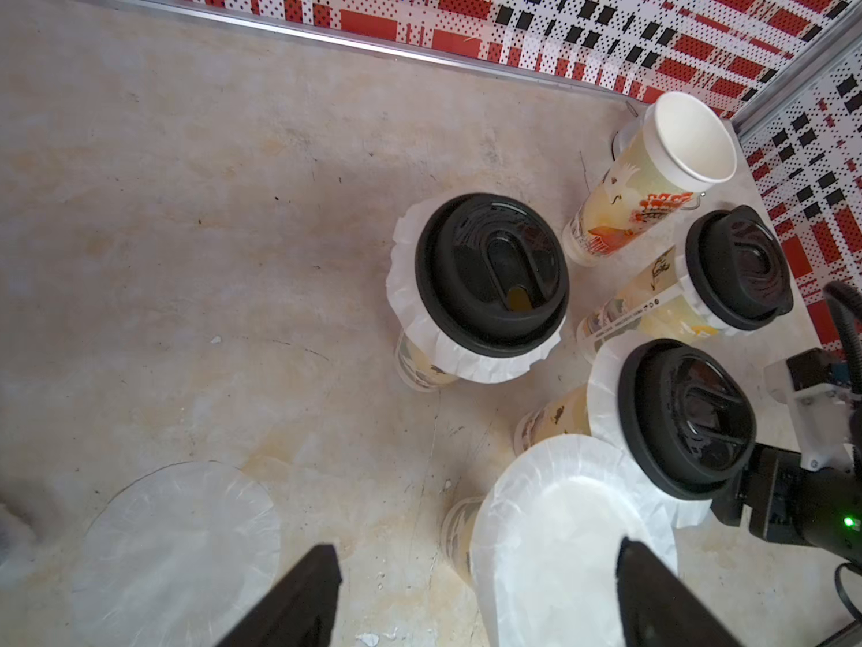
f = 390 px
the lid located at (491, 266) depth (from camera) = 200 millimeters.
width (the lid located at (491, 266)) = 80 millimeters.
